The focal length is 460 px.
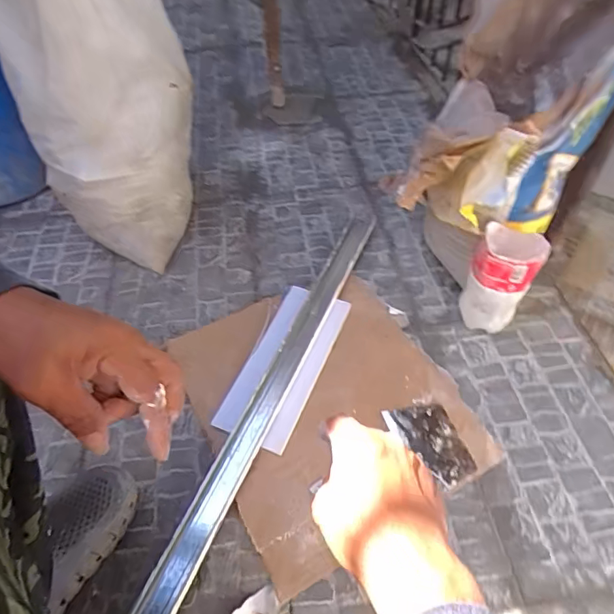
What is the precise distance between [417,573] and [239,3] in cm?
234.9

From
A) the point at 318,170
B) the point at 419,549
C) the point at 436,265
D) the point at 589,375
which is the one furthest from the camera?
the point at 318,170

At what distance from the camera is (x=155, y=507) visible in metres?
0.703

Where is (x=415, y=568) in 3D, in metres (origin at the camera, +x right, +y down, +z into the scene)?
(0.053, 0.128, 0.226)

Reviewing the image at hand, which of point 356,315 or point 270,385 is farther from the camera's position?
point 356,315

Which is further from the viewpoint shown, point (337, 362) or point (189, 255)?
point (189, 255)

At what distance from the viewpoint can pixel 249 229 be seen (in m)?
1.121

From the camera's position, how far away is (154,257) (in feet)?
3.362

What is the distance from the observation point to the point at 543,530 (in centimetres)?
65.6

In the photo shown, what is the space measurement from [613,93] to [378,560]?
69.2 cm

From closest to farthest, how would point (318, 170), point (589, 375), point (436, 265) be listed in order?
point (589, 375) < point (436, 265) < point (318, 170)

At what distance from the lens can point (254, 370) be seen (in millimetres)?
824

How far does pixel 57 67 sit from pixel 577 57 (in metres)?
0.828

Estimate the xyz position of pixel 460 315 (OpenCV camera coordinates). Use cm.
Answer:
(30.1, 1.7, 90.4)

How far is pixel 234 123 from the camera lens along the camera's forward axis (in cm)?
146.0

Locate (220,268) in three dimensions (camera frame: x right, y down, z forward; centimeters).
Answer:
(-19.4, -8.6, 103.2)

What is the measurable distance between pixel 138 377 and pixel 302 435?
0.489m

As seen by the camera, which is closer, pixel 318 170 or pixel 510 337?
pixel 510 337

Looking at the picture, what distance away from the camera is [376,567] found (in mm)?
235

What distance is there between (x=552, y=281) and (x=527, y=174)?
1.108 feet

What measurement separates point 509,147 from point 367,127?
2.677 ft

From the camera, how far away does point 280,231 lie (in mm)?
1103

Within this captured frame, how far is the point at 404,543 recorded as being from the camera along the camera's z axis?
0.236 m
